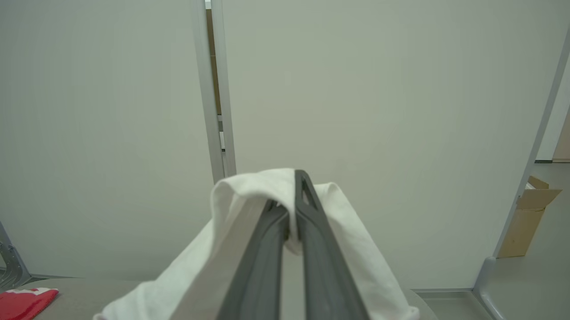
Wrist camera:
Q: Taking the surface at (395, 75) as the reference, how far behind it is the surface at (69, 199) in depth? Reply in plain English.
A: 11.4 centimeters behind.
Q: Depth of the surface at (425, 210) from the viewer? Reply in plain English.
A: Around 57.0 centimeters.
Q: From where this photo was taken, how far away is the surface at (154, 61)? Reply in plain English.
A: Looks like 45.6 centimeters.
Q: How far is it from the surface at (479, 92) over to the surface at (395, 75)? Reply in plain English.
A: About 19.2 centimeters.
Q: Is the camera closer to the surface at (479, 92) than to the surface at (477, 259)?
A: Yes
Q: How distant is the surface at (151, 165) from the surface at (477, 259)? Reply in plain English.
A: ~95.3 centimeters
